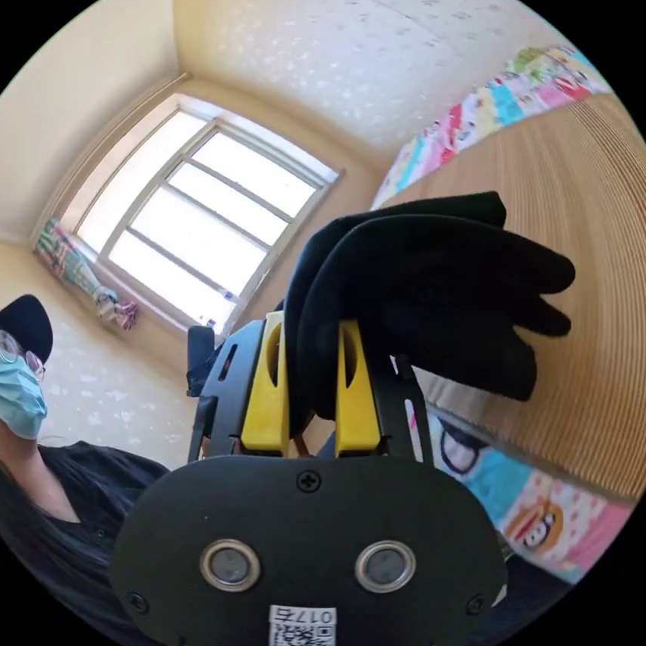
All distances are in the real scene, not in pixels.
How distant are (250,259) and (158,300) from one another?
32.59 inches

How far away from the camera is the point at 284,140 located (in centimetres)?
141.4

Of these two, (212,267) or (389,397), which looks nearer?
(389,397)

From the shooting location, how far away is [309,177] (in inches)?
65.55

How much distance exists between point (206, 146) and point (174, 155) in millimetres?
328

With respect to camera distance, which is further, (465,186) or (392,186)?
(392,186)

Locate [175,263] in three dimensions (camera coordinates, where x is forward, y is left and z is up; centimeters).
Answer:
(141.0, 118.2, 47.3)

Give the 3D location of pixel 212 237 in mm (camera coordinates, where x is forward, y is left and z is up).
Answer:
(1505, 898, 703)

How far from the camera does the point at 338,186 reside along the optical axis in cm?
164.2

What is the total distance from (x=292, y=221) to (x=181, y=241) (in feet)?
3.152

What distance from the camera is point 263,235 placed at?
1.639 metres

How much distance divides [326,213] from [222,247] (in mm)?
919

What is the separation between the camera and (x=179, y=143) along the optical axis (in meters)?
1.301

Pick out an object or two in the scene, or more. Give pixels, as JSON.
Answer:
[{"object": "window", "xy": [203, 219]}, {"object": "black glove", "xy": [437, 279]}, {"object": "person", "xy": [20, 417]}]

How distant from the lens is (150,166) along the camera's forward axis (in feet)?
4.098

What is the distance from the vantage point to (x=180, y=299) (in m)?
1.458

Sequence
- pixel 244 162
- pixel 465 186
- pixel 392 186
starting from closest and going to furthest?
pixel 465 186
pixel 392 186
pixel 244 162

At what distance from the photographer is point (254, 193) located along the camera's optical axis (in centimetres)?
156.0
